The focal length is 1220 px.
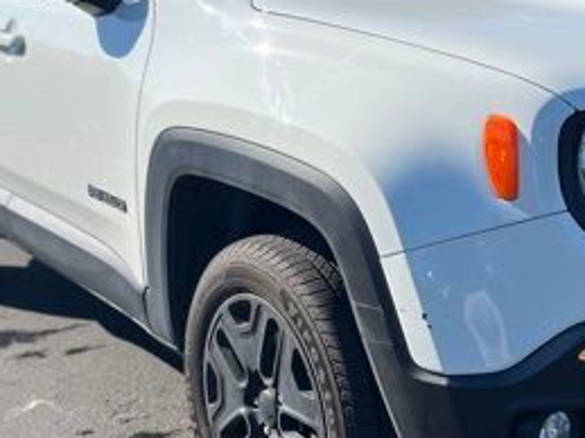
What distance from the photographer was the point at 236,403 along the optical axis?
3.16 meters

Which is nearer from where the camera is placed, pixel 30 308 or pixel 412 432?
pixel 412 432

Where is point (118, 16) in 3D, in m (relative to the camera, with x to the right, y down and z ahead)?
(-0.49, -0.57, 3.51)

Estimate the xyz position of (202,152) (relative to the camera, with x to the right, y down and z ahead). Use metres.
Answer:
(-0.22, -0.16, 3.04)

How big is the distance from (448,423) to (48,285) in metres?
3.59

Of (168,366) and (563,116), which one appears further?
(168,366)

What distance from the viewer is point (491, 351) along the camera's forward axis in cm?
237

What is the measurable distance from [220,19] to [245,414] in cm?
100

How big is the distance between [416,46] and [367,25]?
21 cm

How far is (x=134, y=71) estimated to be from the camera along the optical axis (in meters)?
3.40

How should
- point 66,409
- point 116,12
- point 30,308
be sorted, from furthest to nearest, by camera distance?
point 30,308 > point 66,409 > point 116,12

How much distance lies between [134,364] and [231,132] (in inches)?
74.5

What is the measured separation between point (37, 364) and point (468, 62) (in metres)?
2.71

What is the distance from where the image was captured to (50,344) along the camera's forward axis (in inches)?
194

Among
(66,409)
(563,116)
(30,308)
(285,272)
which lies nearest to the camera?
(563,116)

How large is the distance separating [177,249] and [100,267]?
536 mm

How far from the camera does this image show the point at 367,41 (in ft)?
8.84

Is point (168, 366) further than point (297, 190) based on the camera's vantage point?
Yes

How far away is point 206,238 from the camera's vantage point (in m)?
3.39

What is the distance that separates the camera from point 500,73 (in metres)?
2.43

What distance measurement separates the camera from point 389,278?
2478 millimetres

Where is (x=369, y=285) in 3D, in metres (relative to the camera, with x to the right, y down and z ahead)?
(0.16, 0.14, 2.52)

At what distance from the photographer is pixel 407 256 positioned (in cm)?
244
